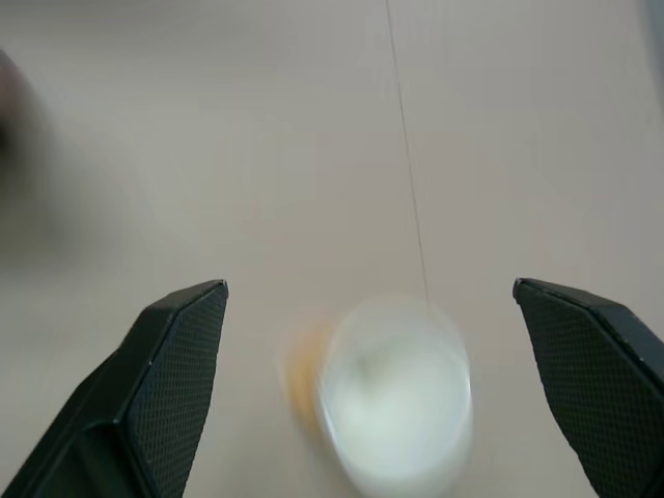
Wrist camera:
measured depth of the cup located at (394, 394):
252 mm
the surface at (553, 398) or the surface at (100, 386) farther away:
the surface at (553, 398)
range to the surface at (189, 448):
76 mm
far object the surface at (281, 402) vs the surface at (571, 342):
the surface at (281, 402)
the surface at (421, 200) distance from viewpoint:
320 mm
